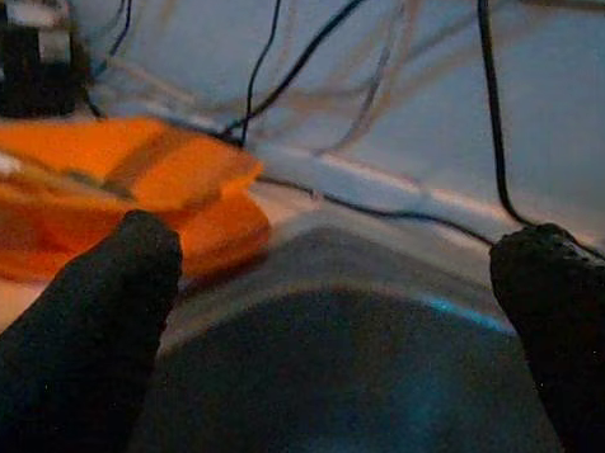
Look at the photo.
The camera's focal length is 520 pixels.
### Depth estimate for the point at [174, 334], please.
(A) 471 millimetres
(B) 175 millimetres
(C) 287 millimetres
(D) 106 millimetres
(C) 287 millimetres

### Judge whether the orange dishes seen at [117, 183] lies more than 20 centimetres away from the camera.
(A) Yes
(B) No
(A) Yes

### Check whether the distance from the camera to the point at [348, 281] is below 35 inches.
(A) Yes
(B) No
(A) Yes

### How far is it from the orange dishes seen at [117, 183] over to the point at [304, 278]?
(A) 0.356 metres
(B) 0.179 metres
(B) 0.179 metres

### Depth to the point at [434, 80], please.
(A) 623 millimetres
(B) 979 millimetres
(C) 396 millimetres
(C) 396 millimetres

